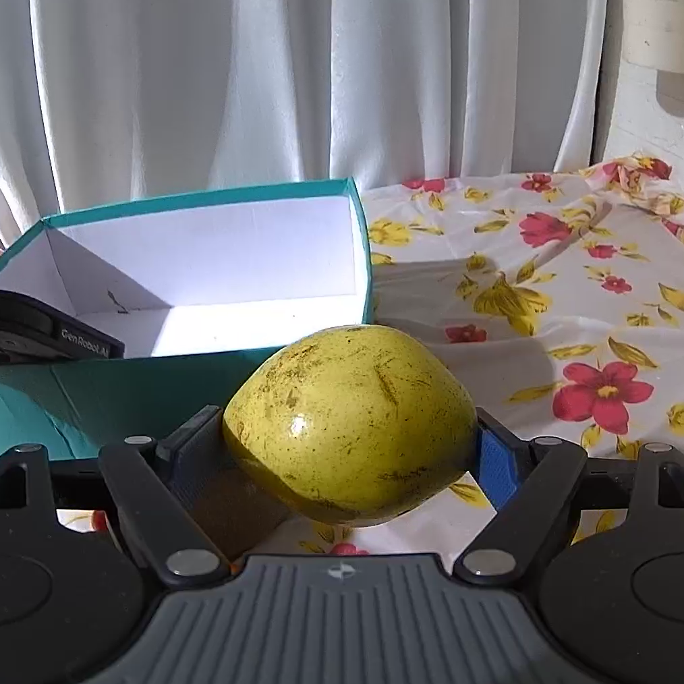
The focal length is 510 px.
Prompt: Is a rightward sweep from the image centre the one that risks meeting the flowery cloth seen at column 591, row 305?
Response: yes

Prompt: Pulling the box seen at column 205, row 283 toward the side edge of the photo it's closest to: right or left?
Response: left

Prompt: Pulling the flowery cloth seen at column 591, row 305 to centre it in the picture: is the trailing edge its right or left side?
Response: right

